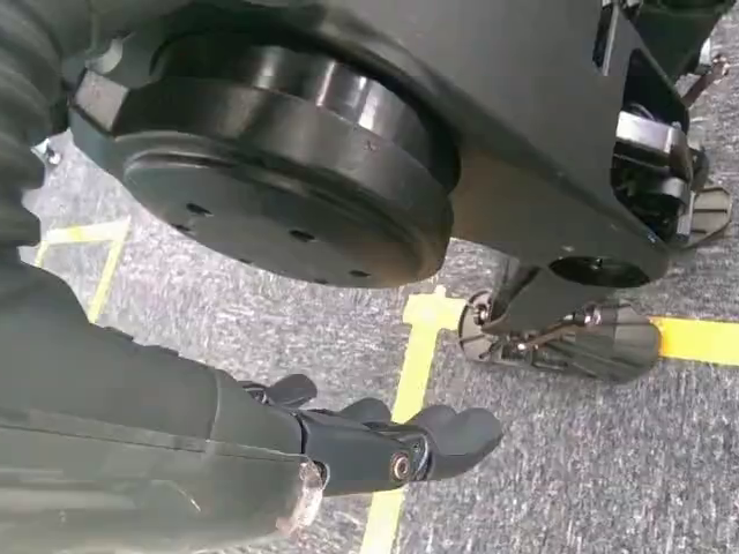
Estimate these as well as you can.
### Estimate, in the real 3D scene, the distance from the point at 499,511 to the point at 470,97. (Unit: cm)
~41.0 cm

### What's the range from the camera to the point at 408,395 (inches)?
About 20.1 in.

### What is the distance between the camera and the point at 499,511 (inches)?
About 16.9 in from the camera.

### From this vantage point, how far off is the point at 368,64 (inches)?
It's about 4.0 in away.

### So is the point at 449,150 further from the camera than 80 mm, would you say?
Yes

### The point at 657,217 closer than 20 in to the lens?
Yes

